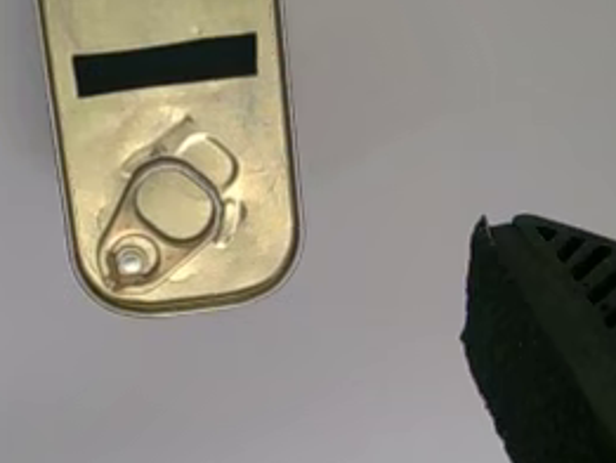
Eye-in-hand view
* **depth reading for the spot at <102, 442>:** 280 millimeters.
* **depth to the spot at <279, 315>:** 281 millimeters.
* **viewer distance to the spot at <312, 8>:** 261 millimeters.
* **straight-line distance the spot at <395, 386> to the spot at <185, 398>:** 65 millimeters.
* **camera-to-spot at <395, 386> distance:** 294 millimeters.
